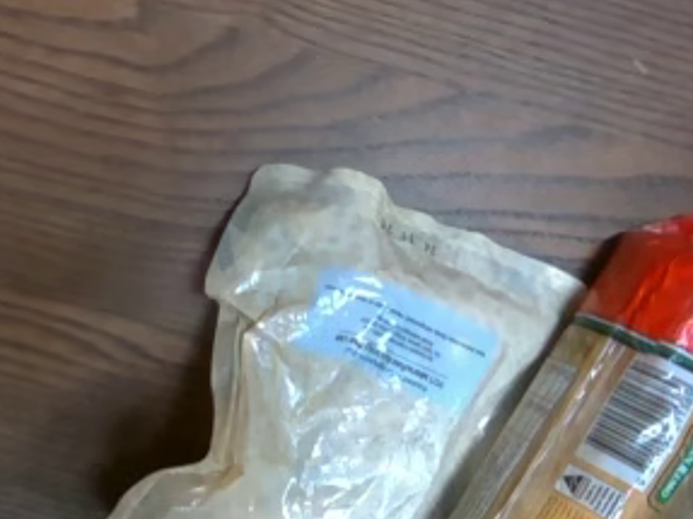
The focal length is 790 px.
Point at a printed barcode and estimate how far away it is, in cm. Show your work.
Position in the image: (633, 438)
Opposite edges: (613, 471), (675, 365)
Span in the image = sqrt((675 - 613)^2 + (471 - 365)^2) = 123 px
Actual span: about 4.2 cm
Depth = focal length * actual span / span in the image = 790 * 4.2 / 123 = 27.0 cm
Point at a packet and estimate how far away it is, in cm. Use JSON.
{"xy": [387, 317], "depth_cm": 28.5}
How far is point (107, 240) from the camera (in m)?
0.315
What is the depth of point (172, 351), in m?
0.321
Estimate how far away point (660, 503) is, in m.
0.269
